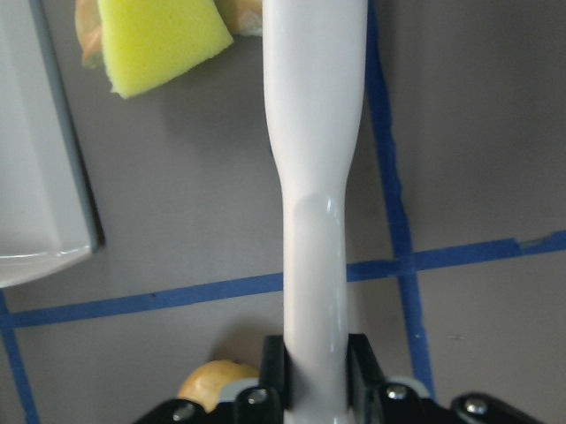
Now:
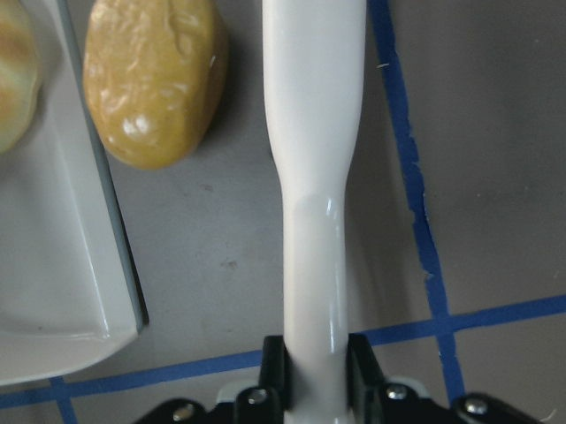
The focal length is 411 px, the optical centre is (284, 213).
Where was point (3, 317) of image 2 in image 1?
out of view
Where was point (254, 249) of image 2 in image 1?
out of view
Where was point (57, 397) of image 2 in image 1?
out of view
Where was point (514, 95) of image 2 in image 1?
out of view
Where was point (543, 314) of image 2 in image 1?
out of view
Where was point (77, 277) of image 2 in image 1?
out of view
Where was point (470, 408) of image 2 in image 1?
on the gripper
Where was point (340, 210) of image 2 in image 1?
moved
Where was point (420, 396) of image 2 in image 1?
on the gripper
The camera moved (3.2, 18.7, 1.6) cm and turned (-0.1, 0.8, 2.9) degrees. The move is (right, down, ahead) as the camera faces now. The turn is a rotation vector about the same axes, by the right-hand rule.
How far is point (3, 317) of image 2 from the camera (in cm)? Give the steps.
Same point in image 1: out of view, so can't triangulate
Depth ~ 25.8 cm
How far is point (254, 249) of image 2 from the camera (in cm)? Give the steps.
Same point in image 1: out of view, so can't triangulate
Depth ~ 23.1 cm
